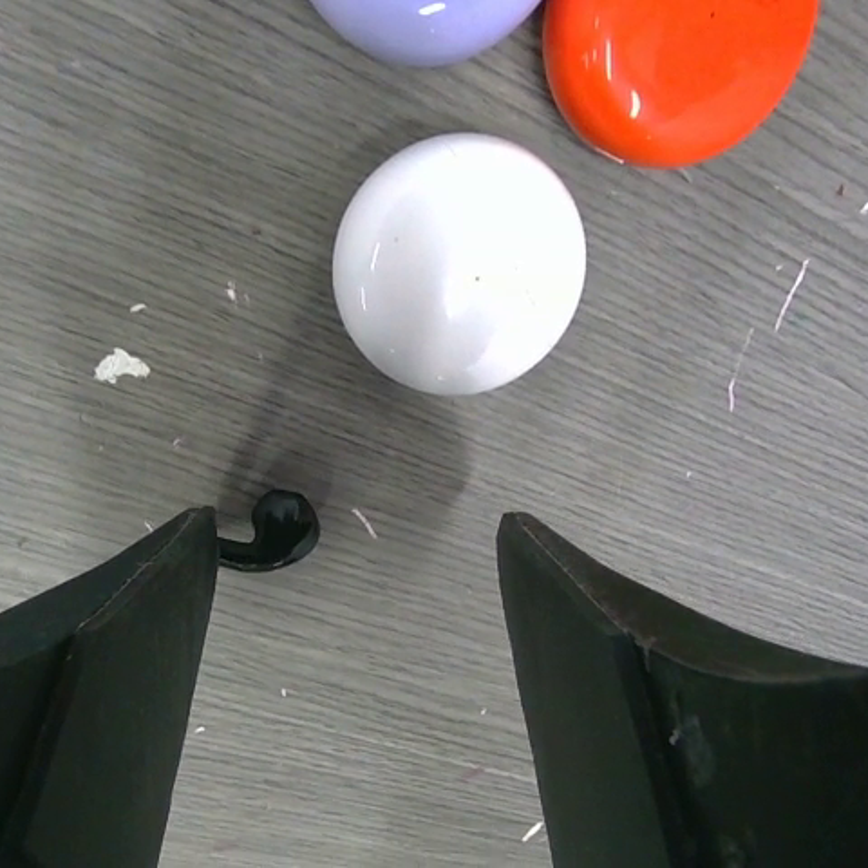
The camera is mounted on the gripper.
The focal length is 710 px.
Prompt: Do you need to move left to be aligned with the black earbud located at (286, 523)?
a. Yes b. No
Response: a

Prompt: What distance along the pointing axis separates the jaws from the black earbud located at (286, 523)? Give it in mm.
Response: 6 mm

